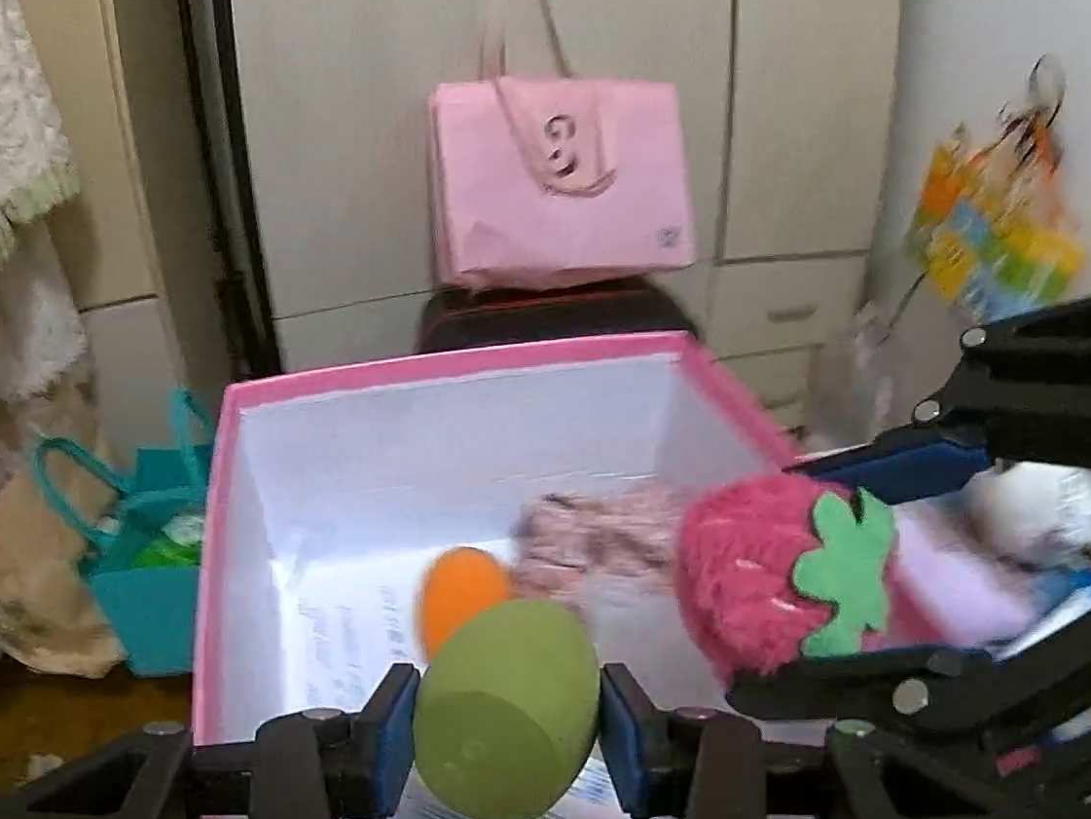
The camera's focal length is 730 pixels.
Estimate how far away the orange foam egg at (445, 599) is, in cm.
31.2
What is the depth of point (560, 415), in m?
0.33
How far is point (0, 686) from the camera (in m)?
1.04
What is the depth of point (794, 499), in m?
0.15
